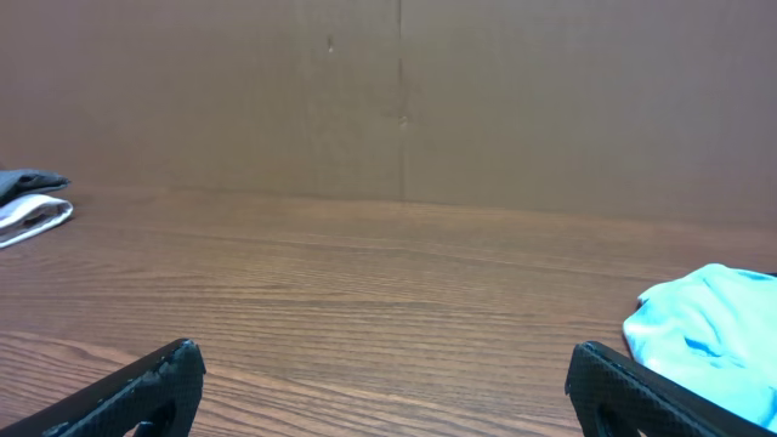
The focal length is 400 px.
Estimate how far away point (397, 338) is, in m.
0.361
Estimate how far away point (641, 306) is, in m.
0.376
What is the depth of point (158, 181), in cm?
72.3
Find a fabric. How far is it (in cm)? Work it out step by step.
Location: (33, 213)
Opposite edges: (24, 195), (38, 233)
Apparent size = sqrt((38 - 24)^2 + (233 - 195)^2) = 40 px
True size: about 5.5 cm
Depth = focal length * true size / apparent size = 400 * 5.5 / 40 = 55.0 cm
